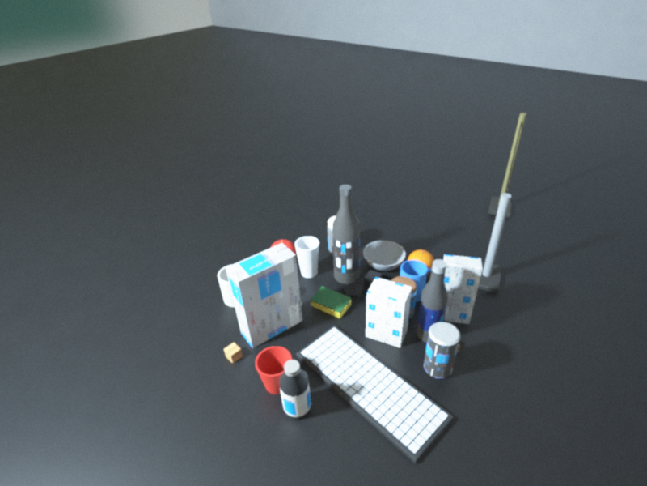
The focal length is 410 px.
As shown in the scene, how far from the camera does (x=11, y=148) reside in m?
2.191

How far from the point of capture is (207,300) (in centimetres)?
118.9

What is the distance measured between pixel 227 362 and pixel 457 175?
1.219 metres

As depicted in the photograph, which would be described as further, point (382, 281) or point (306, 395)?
point (382, 281)

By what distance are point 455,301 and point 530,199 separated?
0.746 meters

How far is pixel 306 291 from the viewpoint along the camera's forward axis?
3.938 ft

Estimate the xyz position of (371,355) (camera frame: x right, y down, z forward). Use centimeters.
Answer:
(11.5, 26.9, 98.9)

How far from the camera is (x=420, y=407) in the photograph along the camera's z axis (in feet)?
2.861

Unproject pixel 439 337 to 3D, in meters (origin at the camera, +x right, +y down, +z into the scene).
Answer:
(0.250, 0.203, 0.887)

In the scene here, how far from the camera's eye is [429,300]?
951mm

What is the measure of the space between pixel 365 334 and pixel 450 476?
0.373m

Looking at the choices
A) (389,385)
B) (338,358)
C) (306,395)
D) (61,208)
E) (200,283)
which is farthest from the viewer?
(61,208)

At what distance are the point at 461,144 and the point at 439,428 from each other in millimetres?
1485

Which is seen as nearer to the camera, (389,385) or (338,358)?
(389,385)

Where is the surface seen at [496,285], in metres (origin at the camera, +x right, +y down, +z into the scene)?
(0.489, 0.120, 1.163)

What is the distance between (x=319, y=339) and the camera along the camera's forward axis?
1032 millimetres

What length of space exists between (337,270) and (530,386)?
56.1cm

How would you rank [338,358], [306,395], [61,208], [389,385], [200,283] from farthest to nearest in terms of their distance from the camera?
1. [61,208]
2. [200,283]
3. [338,358]
4. [389,385]
5. [306,395]

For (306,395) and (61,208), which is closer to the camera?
(306,395)

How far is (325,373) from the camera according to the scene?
95.0 cm

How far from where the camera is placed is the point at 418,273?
1.162m

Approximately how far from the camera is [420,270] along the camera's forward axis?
45.32 inches

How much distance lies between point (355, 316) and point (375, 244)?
0.933 feet
